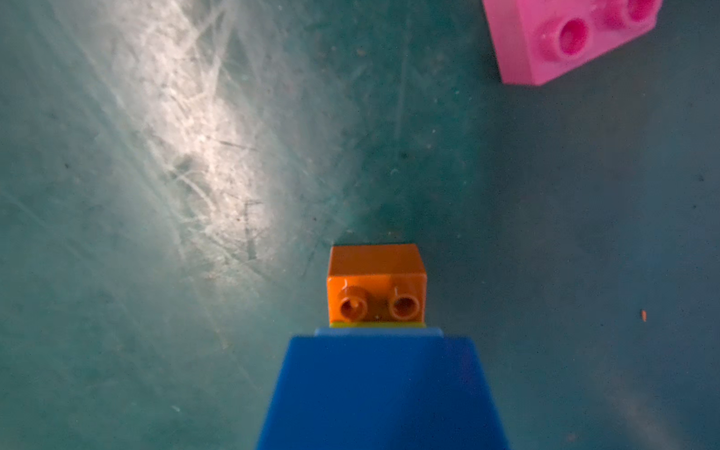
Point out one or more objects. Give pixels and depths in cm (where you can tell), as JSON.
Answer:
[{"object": "orange brick", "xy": [377, 284], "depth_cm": 9.2}, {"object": "blue brick", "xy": [384, 410]}]

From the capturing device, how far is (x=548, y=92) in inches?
3.78

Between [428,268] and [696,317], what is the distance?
13.2cm

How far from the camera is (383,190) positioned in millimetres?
105

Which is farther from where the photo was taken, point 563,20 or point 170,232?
point 170,232

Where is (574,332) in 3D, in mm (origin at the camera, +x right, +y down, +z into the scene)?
(96, 45, 133)

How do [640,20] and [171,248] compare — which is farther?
[171,248]

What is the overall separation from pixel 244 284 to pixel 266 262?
0.042 feet

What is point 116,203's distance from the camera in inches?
3.99

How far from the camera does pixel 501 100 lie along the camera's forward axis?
9.6cm

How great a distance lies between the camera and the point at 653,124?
10.1 centimetres

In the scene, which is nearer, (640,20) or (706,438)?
(640,20)

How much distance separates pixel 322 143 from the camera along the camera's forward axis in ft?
0.321

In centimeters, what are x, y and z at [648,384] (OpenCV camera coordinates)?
(14.6, 7.5, 14.9)

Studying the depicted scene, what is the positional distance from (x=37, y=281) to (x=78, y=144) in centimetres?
5.2

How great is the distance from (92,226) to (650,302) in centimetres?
22.1

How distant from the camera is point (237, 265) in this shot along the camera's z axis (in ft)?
0.367

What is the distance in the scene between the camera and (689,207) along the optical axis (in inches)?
4.48
